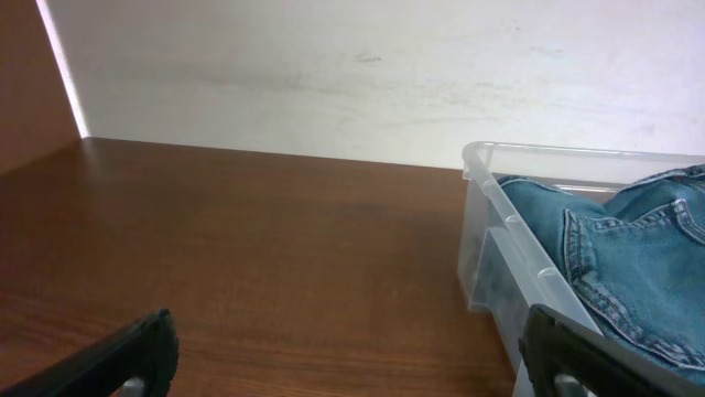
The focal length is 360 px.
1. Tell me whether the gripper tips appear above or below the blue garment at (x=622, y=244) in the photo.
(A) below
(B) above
(A)
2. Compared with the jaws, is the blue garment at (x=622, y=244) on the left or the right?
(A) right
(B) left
(A)
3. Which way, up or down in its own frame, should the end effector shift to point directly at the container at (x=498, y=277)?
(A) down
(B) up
(A)
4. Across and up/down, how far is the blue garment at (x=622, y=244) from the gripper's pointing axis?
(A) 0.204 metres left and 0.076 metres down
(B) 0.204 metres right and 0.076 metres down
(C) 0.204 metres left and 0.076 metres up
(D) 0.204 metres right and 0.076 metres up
(B)
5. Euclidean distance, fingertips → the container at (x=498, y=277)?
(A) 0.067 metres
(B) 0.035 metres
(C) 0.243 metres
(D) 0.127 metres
(C)
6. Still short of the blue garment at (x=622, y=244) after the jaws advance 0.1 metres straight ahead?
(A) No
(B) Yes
(B)
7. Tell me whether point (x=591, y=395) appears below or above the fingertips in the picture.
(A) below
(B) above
(A)
